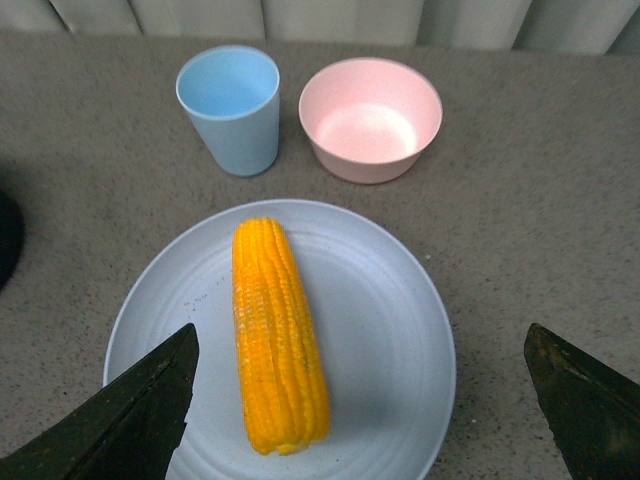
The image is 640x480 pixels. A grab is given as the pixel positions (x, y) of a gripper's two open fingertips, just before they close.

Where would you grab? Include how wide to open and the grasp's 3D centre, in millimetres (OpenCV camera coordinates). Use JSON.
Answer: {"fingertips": [[179, 123], [290, 99]], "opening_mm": 90, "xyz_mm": [-67, -107, 316]}

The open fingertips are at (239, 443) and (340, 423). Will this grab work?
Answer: No

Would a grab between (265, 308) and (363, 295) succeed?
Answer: No

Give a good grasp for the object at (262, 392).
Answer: [[222, 337], [326, 315]]

